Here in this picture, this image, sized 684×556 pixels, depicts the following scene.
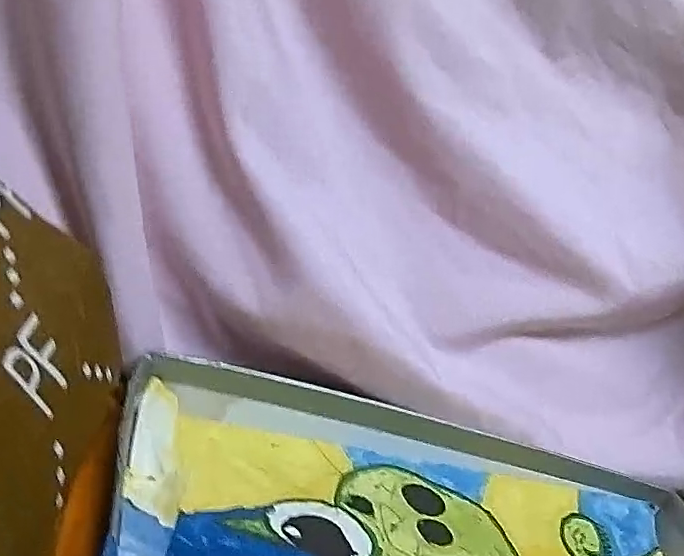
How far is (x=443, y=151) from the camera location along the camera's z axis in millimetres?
420

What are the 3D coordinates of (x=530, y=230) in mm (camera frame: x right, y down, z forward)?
(112, -31, 437)

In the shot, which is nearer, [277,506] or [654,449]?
[277,506]

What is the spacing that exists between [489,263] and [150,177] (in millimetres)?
198

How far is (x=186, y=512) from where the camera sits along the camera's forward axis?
1.011 ft

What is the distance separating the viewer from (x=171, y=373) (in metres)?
0.36

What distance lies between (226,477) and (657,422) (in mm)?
313

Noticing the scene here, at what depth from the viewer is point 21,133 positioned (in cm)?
33.5

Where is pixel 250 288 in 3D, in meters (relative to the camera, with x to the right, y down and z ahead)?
(-0.046, 0.005, 0.375)

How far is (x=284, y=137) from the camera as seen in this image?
384 mm

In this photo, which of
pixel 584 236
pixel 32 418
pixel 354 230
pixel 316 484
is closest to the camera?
pixel 32 418

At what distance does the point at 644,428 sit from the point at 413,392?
18.8 centimetres

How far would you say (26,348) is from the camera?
243 millimetres

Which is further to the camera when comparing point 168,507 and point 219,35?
point 219,35

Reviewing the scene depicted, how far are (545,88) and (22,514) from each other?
1.269ft

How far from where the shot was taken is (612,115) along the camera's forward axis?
0.48m

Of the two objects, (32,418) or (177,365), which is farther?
(177,365)

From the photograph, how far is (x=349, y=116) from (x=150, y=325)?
15.7 cm

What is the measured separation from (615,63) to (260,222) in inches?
10.87

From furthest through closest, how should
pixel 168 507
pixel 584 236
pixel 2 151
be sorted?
pixel 584 236
pixel 2 151
pixel 168 507

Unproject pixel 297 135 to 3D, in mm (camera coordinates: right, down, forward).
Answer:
(-22, -75, 388)

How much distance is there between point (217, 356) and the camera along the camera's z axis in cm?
38.4

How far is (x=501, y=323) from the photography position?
437 mm
